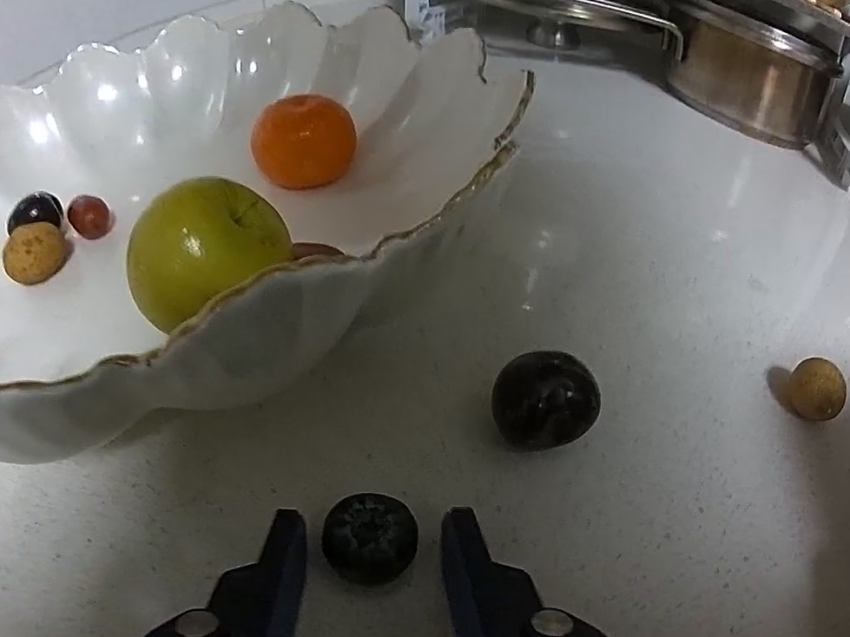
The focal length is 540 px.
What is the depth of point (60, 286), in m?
0.18
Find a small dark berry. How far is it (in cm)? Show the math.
Position in the image: (369, 540)
Opposite edges: (321, 540), (418, 540)
Size in pixels = 418 − 321 = 97 px
Real size ≈ 2.2 cm
Depth = focal length × real size / size in pixels = 540 × 2.2 / 97 = 12.2 cm
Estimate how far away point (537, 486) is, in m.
0.14
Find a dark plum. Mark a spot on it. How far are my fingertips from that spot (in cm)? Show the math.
Where the fingertips would meet: pixel (372, 527), depth ≈ 13.1 cm
Dark plum: pixel (545, 401), depth ≈ 12.9 cm
Ahead = object depth − fingertip depth = 12.9 − 13.1 = -0.2 cm
Right of the fingertips ≈ 4.3 cm
Down from the fingertips ≈ -3.1 cm
Straight-line distance = √(ahead² + right² + down²) = √((-0.2)² + 4.3² + (-3.1)²) = 5.3 cm
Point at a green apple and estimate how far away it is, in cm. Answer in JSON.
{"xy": [204, 251], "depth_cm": 13.0}
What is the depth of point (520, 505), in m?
0.13
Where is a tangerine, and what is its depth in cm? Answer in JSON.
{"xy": [303, 141], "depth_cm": 19.6}
